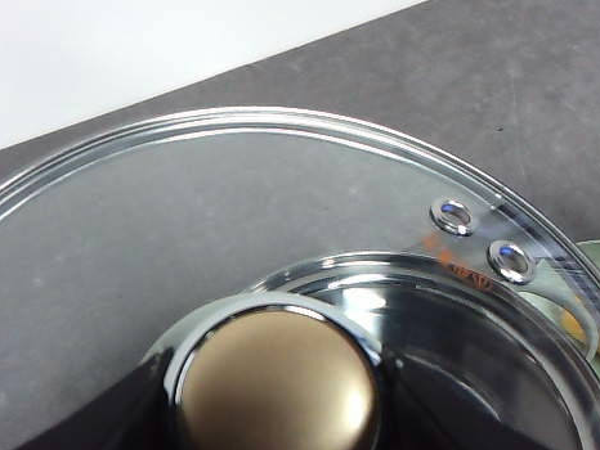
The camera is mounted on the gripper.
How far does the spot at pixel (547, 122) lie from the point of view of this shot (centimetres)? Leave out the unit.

68.6

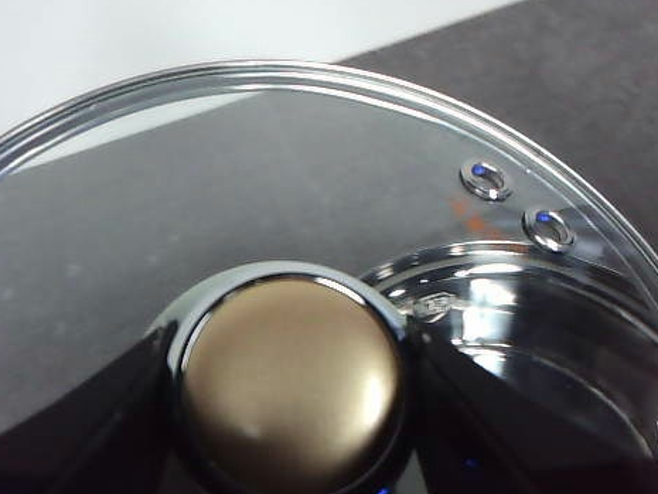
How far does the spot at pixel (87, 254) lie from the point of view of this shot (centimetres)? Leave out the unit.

59.3

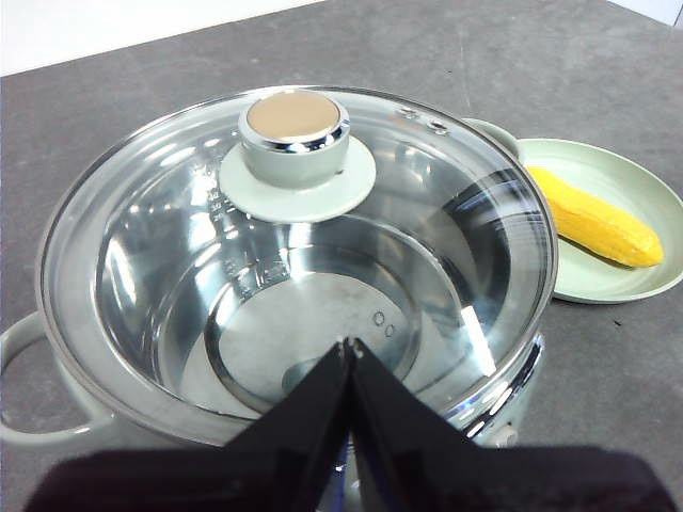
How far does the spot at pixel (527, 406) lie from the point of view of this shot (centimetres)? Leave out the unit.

32.1

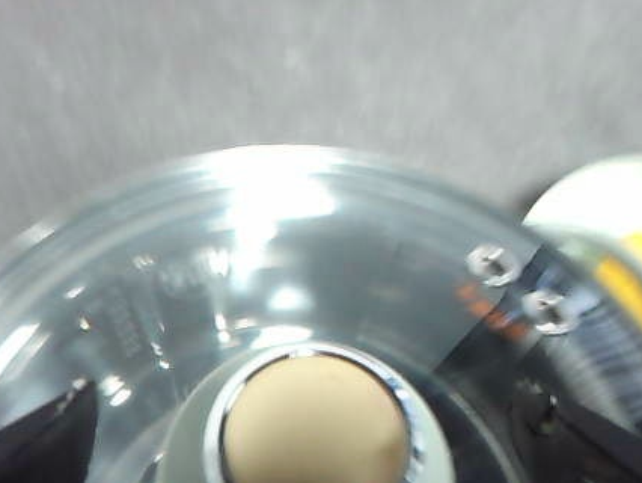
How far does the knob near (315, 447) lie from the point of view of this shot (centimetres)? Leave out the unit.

13.9

